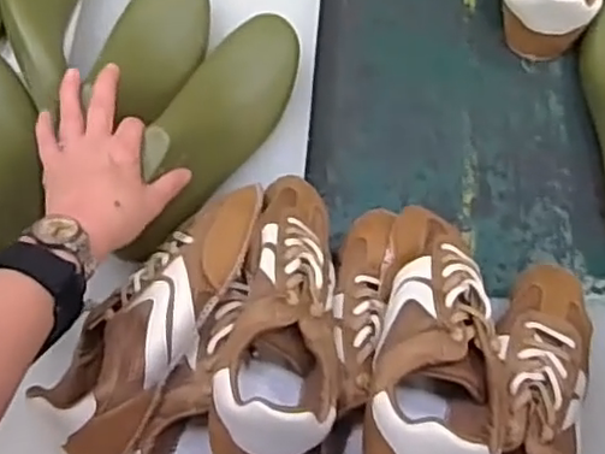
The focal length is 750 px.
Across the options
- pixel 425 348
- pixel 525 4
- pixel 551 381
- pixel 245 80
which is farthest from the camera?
pixel 525 4

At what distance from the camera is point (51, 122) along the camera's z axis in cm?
57.0

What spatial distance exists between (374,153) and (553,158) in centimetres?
17.3

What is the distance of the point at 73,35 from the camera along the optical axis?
68.2cm

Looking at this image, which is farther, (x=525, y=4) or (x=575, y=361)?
(x=525, y=4)

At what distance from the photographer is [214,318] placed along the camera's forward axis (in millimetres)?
568

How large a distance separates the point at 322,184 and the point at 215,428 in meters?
0.281

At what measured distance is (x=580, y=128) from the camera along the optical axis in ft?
2.417

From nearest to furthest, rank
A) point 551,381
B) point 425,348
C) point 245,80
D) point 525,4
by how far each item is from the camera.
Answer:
point 425,348, point 551,381, point 245,80, point 525,4

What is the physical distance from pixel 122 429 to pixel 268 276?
0.509ft

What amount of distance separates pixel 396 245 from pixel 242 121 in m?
0.162

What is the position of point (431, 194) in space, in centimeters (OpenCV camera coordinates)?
(12.0, -3.1, 70.3)

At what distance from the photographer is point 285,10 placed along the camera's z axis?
0.693 metres

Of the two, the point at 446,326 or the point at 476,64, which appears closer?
the point at 446,326

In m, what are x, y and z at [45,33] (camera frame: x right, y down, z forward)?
(-0.213, -0.160, 0.608)

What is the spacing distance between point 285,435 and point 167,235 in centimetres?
20.2

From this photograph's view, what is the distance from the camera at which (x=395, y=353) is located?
1.651ft

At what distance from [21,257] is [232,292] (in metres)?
0.162

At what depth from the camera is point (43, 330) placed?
17.93 inches

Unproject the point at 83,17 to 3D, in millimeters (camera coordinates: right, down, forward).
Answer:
(-205, -196, 687)

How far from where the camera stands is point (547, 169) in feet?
2.380

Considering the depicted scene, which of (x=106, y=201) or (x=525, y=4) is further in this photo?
(x=525, y=4)

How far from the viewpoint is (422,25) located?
76.2cm
